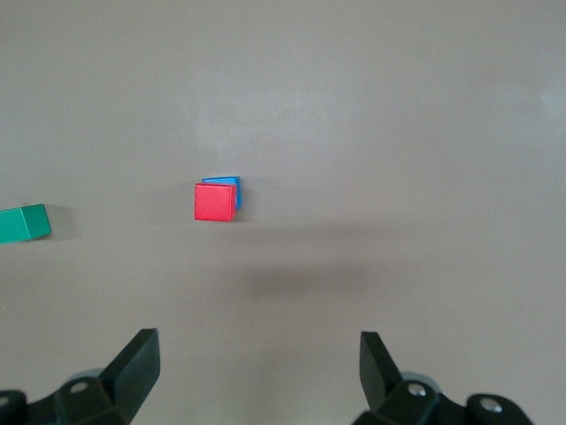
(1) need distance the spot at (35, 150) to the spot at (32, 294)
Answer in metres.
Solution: 0.242 m
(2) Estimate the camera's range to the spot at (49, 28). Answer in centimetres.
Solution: 51.3 cm
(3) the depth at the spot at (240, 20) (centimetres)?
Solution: 51.3 cm
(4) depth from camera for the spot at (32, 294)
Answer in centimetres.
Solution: 57.5 cm
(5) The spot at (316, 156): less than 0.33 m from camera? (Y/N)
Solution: N
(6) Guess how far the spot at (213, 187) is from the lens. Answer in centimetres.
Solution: 45.2 cm
